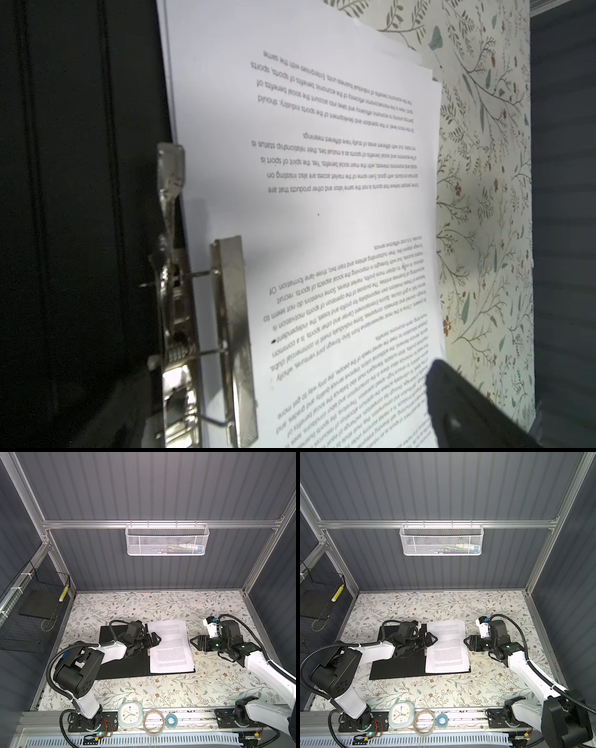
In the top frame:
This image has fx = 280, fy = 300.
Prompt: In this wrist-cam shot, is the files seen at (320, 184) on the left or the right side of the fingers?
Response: right

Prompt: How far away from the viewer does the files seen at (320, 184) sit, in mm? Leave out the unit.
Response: 152

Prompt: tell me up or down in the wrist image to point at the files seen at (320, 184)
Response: up

